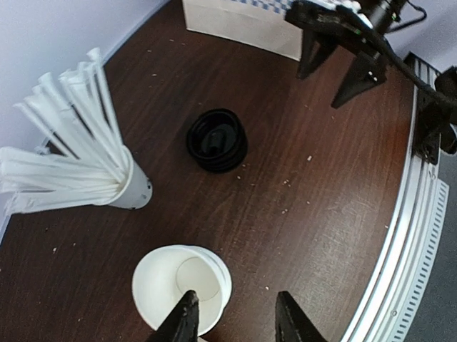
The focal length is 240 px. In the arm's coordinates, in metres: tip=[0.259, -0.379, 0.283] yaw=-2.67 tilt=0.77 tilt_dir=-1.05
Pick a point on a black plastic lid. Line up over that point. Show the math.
Black plastic lid: at (216, 142)
Going straight down, the gripper lands at: (244, 271)
Gap right in the picture ≈ -0.041 m
Gap up in the picture ≈ 0.187 m
Picture right, in the arm's axes = (cos(yaw), sin(yaw)) = (cos(-2.67), sin(-2.67)) = (-0.891, -0.454)
Picture up, in the arm's axes = (-sin(yaw), cos(yaw)) = (0.454, -0.891)
Move = gap right * picture right + gap up * picture up = -0.041 * (-0.891, -0.454) + 0.187 * (0.454, -0.891) = (0.121, -0.148) m
Target = tip + move = (0.259, -0.379) + (0.121, -0.148) = (0.380, -0.527) m
Length of the move = sqrt(0.121^2 + (-0.148)^2) = 0.191 m
Lined up before the move (within 0.02 m)? 0.191 >= 0.02, so no
